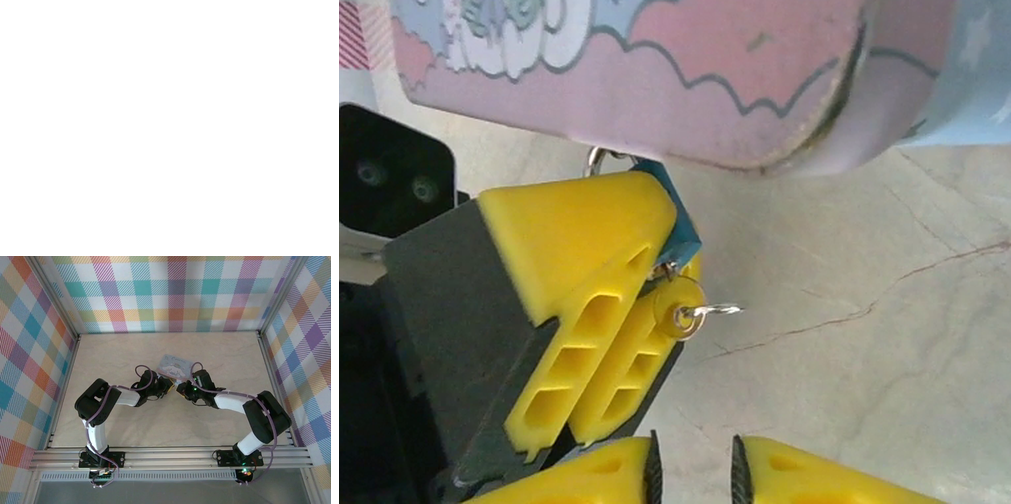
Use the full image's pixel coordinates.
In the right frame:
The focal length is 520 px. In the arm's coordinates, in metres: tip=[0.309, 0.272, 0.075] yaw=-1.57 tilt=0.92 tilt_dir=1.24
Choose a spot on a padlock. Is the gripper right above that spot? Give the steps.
Padlock: at (682, 224)
Going straight down, the gripper lands at: (887, 373)
Gap right in the picture ≈ -0.029 m
Gap up in the picture ≈ 0.039 m
Picture right, in the arm's axes = (cos(yaw), sin(yaw)) = (cos(-1.57), sin(-1.57)) = (0.001, -1.000)
Picture up, in the arm's axes = (-sin(yaw), cos(yaw)) = (1.000, 0.001)
Move = gap right × picture right + gap up × picture up = -0.029 × (0.001, -1.000) + 0.039 × (1.000, 0.001) = (0.039, 0.029) m
Target = tip + move = (0.309, 0.272) + (0.039, 0.029) = (0.348, 0.301) m
Length of the move = √(0.039² + 0.029²) = 0.049 m
Lined up (within 0.02 m)? 0.049 ≥ 0.02, so no
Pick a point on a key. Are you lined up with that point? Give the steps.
Key: at (680, 309)
Going straight down, the gripper lands at: (887, 373)
Gap right in the picture ≈ -0.035 m
Gap up in the picture ≈ 0.017 m
Picture right, in the arm's axes = (cos(yaw), sin(yaw)) = (cos(-1.57), sin(-1.57)) = (0.001, -1.000)
Picture up, in the arm's axes = (-sin(yaw), cos(yaw)) = (1.000, 0.001)
Move = gap right × picture right + gap up × picture up = -0.035 × (0.001, -1.000) + 0.017 × (1.000, 0.001) = (0.017, 0.035) m
Target = tip + move = (0.309, 0.272) + (0.017, 0.035) = (0.326, 0.307) m
Length of the move = √(0.017² + 0.035²) = 0.039 m
Lined up (within 0.02 m)? 0.039 ≥ 0.02, so no
